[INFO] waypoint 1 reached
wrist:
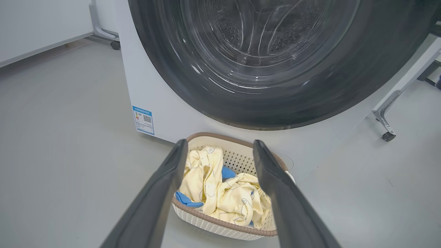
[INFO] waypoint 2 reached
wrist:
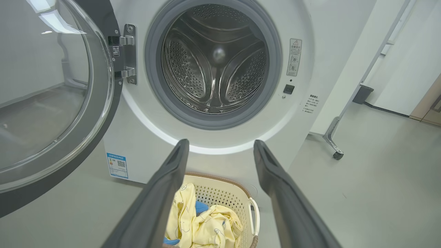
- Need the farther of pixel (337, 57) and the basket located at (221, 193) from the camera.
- the basket located at (221, 193)
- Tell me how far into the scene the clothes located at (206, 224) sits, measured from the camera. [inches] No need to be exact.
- 19 inches
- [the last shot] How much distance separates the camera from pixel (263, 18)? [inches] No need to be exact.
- 14 inches
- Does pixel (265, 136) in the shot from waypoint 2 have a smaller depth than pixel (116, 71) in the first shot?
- yes
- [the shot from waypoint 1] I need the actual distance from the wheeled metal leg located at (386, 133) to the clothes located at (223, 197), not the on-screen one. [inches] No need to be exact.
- 44 inches
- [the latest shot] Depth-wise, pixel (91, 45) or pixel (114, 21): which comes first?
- pixel (91, 45)
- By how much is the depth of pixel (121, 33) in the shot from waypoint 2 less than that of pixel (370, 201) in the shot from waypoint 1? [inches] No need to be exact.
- 8 inches
